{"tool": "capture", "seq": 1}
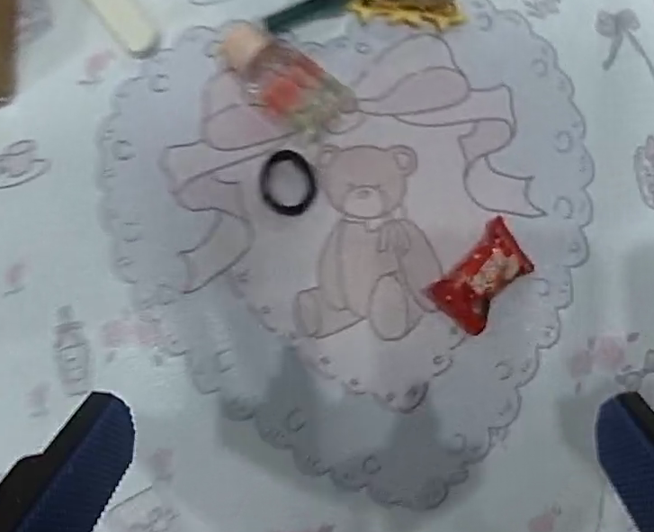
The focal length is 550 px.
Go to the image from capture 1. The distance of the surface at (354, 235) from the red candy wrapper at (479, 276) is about 56 mm.
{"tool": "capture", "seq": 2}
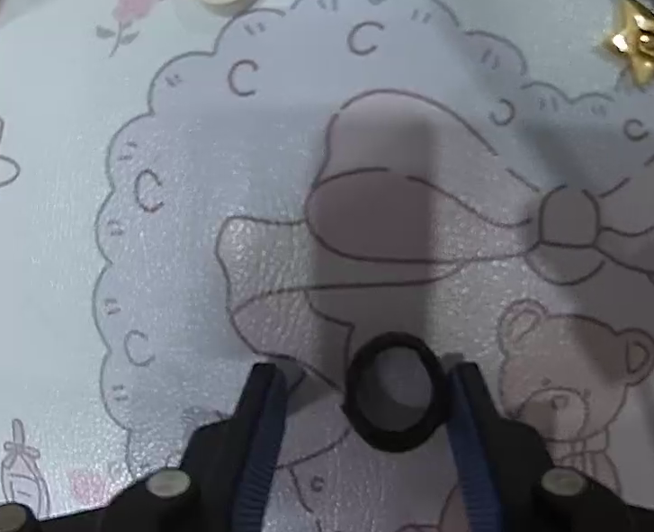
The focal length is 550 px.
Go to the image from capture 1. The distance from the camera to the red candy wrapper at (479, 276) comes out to 221 mm.
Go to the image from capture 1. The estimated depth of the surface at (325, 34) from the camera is 247 mm.
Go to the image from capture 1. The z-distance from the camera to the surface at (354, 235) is 238 mm.
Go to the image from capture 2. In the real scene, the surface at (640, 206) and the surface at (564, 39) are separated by 46 mm, point to point.
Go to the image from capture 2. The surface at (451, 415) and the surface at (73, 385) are 96 mm apart.
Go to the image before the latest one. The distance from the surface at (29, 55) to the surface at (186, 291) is 156 mm.
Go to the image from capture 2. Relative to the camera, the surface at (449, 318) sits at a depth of 127 mm.
